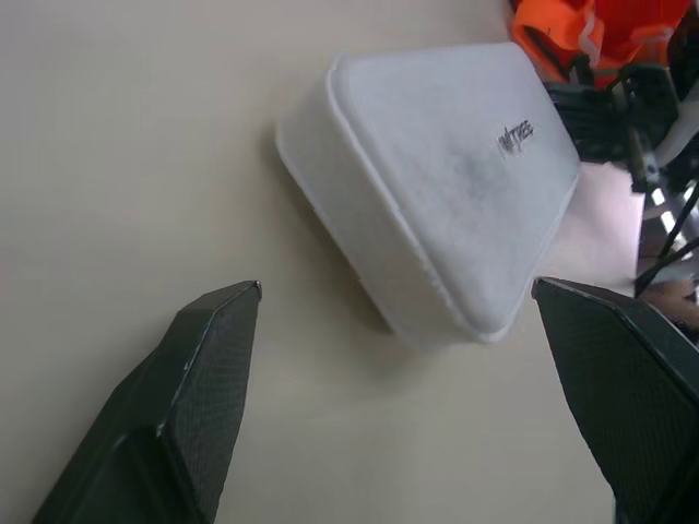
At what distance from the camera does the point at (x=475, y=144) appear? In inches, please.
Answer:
5 inches.
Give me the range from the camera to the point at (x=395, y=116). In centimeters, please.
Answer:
11 centimeters.
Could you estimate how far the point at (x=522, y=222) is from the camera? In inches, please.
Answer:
6 inches.
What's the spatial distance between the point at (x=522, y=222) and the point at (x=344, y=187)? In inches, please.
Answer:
3 inches.
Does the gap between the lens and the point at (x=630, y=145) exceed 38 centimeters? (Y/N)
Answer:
N.
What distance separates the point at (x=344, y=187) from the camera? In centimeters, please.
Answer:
11 centimeters.
